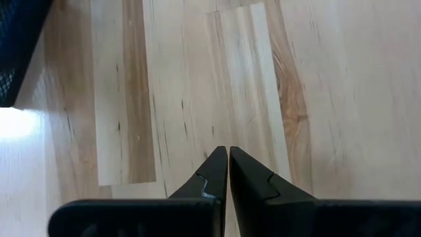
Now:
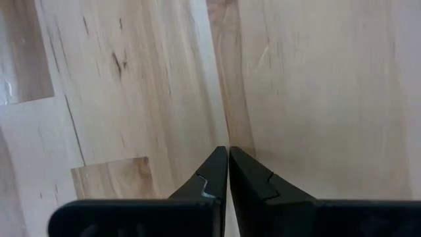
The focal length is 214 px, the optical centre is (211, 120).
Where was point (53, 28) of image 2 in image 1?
[161, 130]
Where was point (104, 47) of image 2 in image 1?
[198, 146]
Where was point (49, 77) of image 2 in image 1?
[153, 166]
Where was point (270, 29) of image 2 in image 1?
[335, 140]
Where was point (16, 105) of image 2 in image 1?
[126, 186]
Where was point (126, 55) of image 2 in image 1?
hidden
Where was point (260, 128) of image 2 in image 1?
hidden
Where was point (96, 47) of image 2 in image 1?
[192, 146]
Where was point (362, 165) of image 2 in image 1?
out of view
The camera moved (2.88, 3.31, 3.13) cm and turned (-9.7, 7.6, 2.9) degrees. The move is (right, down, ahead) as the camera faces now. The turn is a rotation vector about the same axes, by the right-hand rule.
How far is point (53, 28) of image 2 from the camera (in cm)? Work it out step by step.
Match in image 1: (161, 130)
Lens distortion: small
Without the rotation = (161, 130) rotated by (9.7, -7.6, -2.9) degrees = (129, 97)
Parallax in x = 129 - 53 = 76 px
Pixels from centre = 129 - 211 = -82 px
Depth = (focal length · move right - pixels from centre · move ahead) / parallax = (214 · 2.88 - (-82) · 3.13) / 76 = (616.32 - (-256.66)) / 76 = 872.98 / 76 = 11.5 cm
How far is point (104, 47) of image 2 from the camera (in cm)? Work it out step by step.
Match in image 1: (198, 146)
Lens distortion: small
Without the rotation = (198, 146) rotated by (9.7, -7.6, -2.9) degrees = (170, 111)
Parallax in x = 170 - 104 = 66 px
Pixels from centre = 170 - 211 = -41 px
Depth = (focal length · move right - pixels from centre · move ahead) / parallax = (214 · 2.88 - (-41) · 3.13) / 66 = (616.32 - (-128.33)) / 66 = 744.65 / 66 = 11.3 cm
